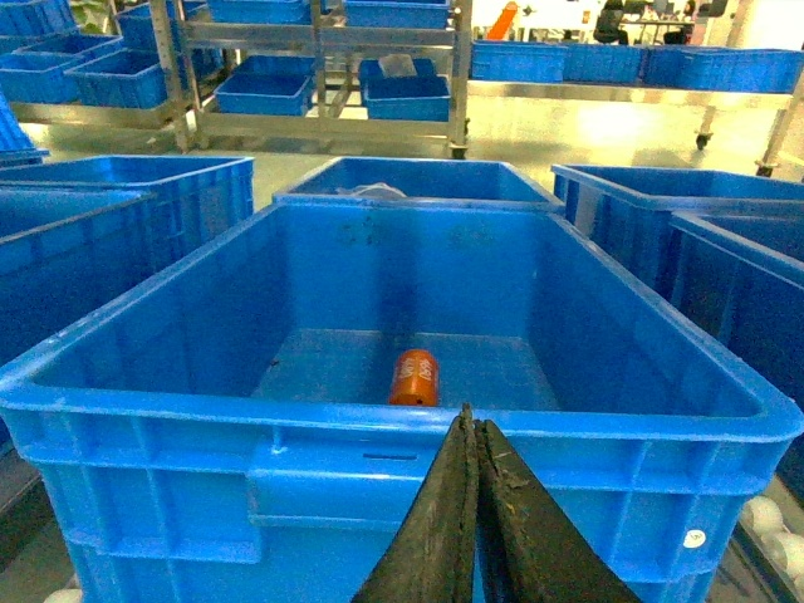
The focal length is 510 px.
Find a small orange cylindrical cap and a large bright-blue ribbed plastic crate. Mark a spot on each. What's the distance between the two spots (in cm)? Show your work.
Small orange cylindrical cap: at (413, 377), depth ≈ 45.0 cm
Large bright-blue ribbed plastic crate: at (377, 471), depth ≈ 18.2 cm
Difference in the image plane ≈ 1.5 cm
Depth difference = 45.0 - 18.2 = 26.8 cm
Distance = √(difference in the image plane² + depth difference²) = √(1.5² + 26.8²) = 26.8 cm
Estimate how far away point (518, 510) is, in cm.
7.3
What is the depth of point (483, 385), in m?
0.522
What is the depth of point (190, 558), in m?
0.210
